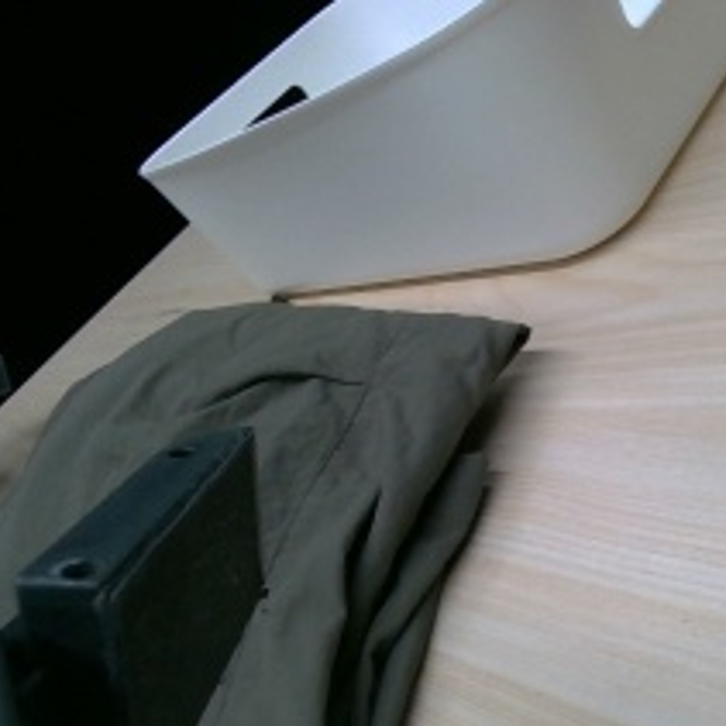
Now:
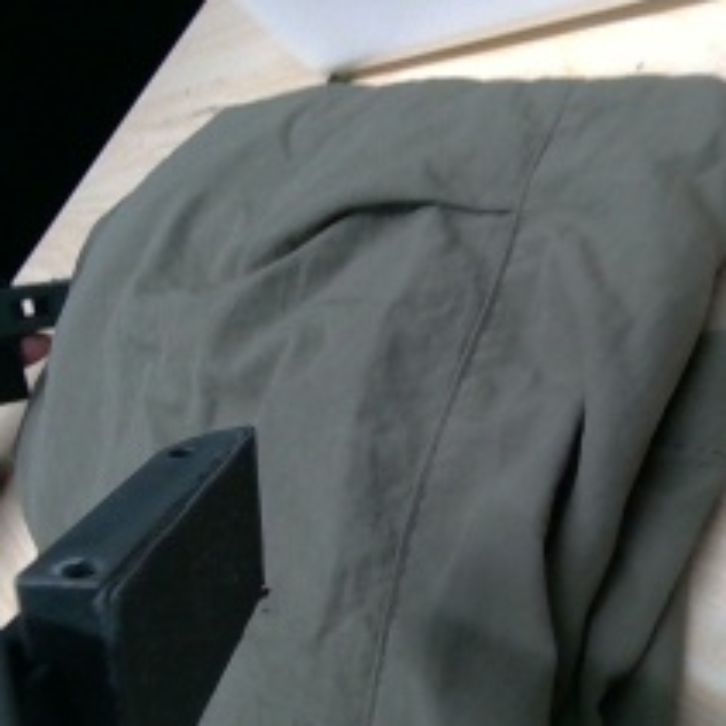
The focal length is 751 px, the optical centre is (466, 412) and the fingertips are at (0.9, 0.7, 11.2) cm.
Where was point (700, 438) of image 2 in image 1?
[450, 513]
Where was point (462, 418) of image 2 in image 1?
[315, 496]
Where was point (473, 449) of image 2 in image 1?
[318, 512]
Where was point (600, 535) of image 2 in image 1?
[381, 561]
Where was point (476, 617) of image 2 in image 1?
[301, 606]
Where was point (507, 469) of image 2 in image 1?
[334, 523]
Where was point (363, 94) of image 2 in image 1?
[288, 310]
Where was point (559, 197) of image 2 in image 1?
[390, 377]
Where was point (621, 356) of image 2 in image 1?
[402, 460]
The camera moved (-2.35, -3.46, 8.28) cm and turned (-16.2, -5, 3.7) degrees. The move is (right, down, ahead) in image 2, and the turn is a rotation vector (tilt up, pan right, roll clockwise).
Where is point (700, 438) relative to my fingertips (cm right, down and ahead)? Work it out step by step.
In image 1: (450, 513)
Lens distortion: small
With the camera's turn undone = (450, 513) rotated by (16.2, 5, -3.7) degrees = (516, 298)
Parallax in x = 516 - 700 = -184 px
Pixels from centre = 516 - 466 = 50 px
Depth = (focal length · move right - pixels from centre · move ahead) / parallax = (751 · (-2.35) - 50 · 8.28) / (-184) = (-1764.85 - 414) / (-184) = -2178.85 / (-184) = 11.8 cm
Right of the camera = (x - centre x) · depth / focal length = (700 - 466) · 11.8 / 751 = 3.7 cm
Down from the camera = (y - centre y) · depth / focal length = (438 - 412) · 11.8 / 751 = 0.4 cm
Offset = (right, down, depth) - fingertips = (3.7, 0.4, 11.8) - (0.9, 0.7, 11.2) = (2.8, -0.3, 0.6) cm
If I closed now, would that point be between the fingertips? maybe
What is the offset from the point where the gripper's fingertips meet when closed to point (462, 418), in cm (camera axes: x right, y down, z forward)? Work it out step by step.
In image 1: (315, 496)
Lens distortion: small
With the camera's turn undone = (315, 496) rotated by (16.2, 5, -3.7) degrees = (381, 290)
Parallax in y = 290 - 418 = -128 px
Pixels from centre = 290 - 412 = -122 px
Depth = (focal length · move down - pixels from centre · move ahead) / parallax = (751 · (-3.46) - (-122) · 8.28) / (-128) = (-2598.46 - (-1010.16)) / (-128) = -1588.3 / (-128) = 12.4 cm
Right of the camera = (x - centre x) · depth / focal length = (462 - 466) · 12.4 / 751 = -0.1 cm
Down from the camera = (y - centre y) · depth / focal length = (418 - 412) · 12.4 / 751 = 0.1 cm
Offset = (right, down, depth) - fingertips = (-0.1, 0.1, 12.4) - (0.9, 0.7, 11.2) = (-1.0, -0.6, 1.2) cm
If I closed now, would that point be between the fingertips? maybe
